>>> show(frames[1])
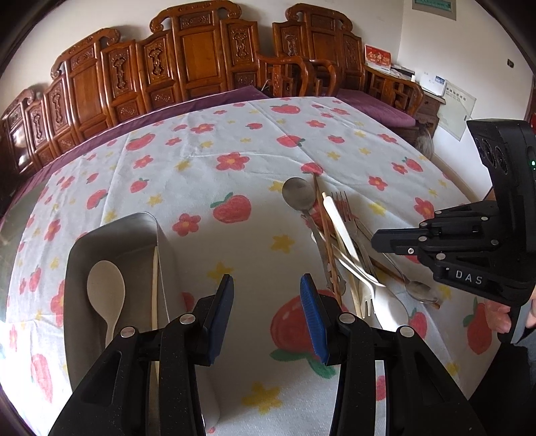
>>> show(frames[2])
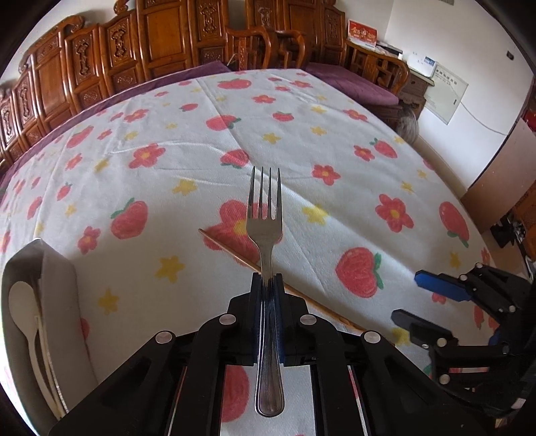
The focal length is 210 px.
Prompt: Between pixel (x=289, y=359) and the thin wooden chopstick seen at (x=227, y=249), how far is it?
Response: 12.4 cm

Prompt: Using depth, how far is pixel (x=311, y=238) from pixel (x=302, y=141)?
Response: 15.4 cm

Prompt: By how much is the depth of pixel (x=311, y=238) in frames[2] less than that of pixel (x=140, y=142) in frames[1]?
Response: 19.9 cm

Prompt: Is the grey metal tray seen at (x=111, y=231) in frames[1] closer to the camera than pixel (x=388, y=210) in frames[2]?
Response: yes

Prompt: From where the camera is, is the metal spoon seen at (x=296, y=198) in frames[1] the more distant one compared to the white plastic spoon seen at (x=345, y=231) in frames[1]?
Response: yes

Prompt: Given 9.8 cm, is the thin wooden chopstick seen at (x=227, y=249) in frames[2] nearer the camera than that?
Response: no

